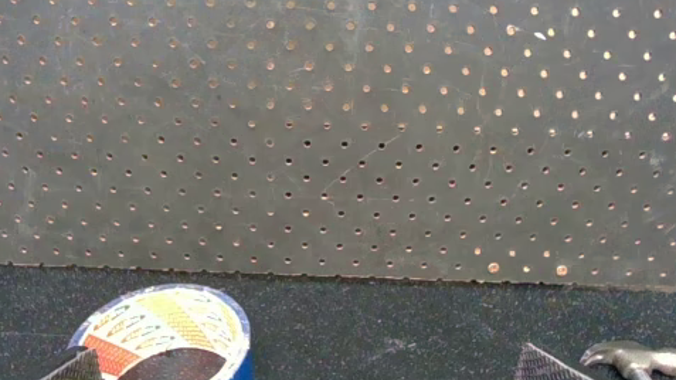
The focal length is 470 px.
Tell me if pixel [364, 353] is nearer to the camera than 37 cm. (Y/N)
Y

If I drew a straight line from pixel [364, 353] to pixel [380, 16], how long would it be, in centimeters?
My estimate is 21.6 cm.

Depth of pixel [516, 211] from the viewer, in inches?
It's about 13.6 in away.

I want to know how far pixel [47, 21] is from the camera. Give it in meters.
I'd say 0.299 m.

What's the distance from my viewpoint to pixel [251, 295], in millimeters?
It's roughly 334 mm from the lens.

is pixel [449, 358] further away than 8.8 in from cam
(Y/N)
Y

